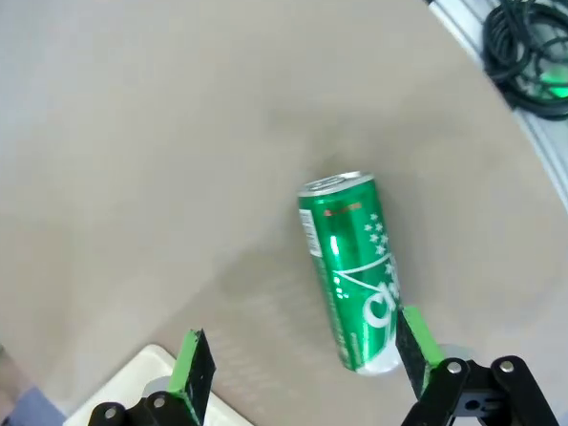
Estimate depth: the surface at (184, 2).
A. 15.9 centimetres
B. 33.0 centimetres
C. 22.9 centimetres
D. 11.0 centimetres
C
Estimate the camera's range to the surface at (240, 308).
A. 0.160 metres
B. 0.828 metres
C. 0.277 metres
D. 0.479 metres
C
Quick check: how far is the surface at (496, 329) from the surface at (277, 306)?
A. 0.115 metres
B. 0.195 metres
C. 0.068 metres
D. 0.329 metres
B
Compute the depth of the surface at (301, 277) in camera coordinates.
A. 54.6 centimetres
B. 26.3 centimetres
B
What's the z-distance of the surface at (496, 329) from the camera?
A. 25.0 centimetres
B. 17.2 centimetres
A
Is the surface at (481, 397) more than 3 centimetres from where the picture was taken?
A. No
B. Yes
B
